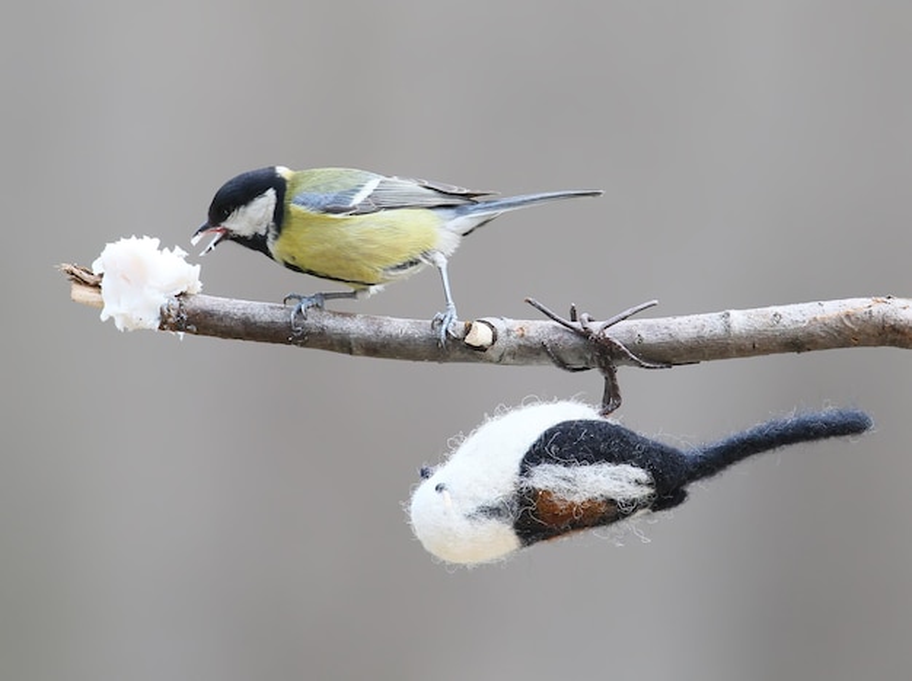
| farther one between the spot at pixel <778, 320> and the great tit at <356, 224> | great tit at <356, 224> |
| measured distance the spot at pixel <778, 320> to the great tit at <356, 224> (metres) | 0.174 |
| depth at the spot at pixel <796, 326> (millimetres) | 448 |
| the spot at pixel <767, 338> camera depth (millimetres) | 448 |
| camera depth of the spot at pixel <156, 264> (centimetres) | 47.7 |
